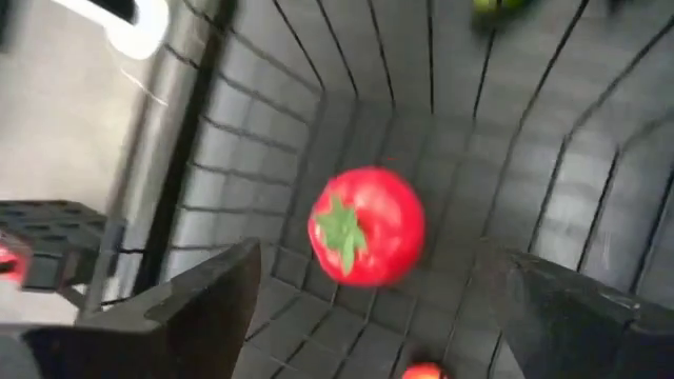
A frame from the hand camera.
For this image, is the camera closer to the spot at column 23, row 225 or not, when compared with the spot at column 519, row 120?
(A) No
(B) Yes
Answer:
(A)
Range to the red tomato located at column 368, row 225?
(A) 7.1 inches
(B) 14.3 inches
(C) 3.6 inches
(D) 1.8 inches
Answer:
(A)
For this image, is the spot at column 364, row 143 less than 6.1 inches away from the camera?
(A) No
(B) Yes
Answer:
(A)
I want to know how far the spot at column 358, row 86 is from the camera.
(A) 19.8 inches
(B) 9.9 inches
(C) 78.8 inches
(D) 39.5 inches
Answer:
(B)
